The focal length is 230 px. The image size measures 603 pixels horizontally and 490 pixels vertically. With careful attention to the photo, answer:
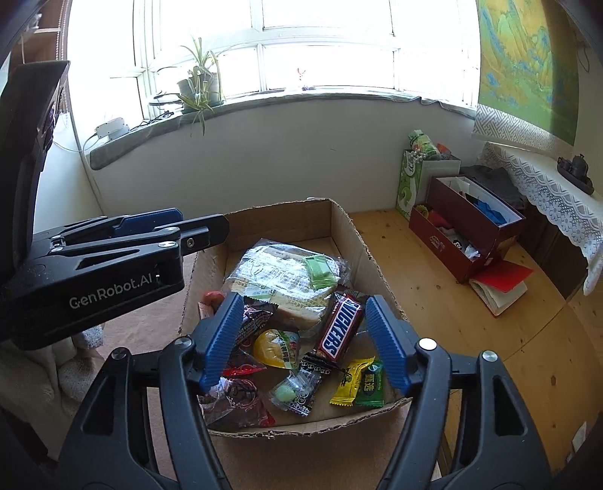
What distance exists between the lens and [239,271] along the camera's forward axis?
229 millimetres

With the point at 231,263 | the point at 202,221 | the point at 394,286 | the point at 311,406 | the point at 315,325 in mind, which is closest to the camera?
the point at 202,221

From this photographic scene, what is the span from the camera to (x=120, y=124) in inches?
22.96

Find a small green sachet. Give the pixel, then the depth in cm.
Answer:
[320, 270], 22.8 cm

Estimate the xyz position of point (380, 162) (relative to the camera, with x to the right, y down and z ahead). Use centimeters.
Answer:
(27.1, -26.3, 74.8)

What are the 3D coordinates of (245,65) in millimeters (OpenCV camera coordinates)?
(-333, -1003, 1049)

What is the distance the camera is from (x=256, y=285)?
21.7cm

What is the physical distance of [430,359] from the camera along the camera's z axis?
0.067 m

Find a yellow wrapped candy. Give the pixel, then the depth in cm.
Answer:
(348,384), 15.2 cm

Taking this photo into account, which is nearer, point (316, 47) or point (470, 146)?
point (470, 146)

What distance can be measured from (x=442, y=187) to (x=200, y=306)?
0.707 metres

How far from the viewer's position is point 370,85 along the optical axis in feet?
3.982

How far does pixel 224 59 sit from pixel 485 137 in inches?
55.05

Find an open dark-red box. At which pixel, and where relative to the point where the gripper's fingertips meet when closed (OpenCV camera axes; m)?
(467, 222), offset (0.465, -0.079, 0.407)

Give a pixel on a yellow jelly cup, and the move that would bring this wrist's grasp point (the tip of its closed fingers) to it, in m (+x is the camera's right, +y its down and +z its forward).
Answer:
(277,346), offset (-0.022, 0.052, 0.045)

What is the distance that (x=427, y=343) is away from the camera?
76mm

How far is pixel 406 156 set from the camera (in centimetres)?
70.9

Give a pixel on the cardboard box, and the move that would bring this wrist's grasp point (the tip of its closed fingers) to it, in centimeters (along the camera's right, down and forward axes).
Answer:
[350, 234], offset (5.2, -4.1, 12.9)

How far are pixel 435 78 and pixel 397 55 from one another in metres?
0.358

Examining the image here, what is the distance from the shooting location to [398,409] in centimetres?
14.3

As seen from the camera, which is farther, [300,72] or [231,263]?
[300,72]

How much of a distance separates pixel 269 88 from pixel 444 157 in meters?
1.042
